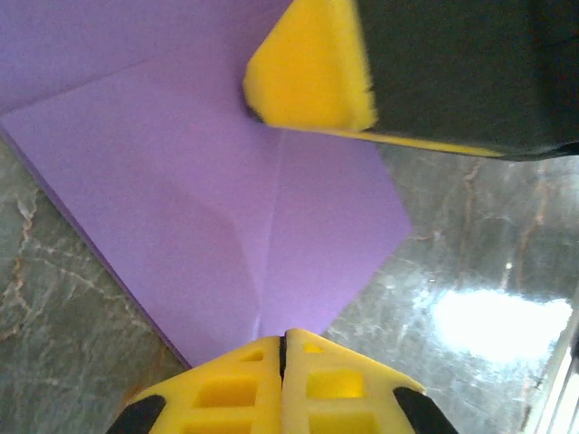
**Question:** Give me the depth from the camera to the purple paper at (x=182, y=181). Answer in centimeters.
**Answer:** Roughly 9.1 cm

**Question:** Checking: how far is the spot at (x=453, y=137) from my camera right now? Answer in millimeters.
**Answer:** Roughly 70 mm

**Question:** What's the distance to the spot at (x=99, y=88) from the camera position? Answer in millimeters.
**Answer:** Roughly 80 mm

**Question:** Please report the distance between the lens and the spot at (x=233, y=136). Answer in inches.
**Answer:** Roughly 3.9 in

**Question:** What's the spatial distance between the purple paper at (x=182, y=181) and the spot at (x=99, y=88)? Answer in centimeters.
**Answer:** Roughly 2.8 cm

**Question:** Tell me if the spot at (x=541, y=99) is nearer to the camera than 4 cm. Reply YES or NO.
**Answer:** NO

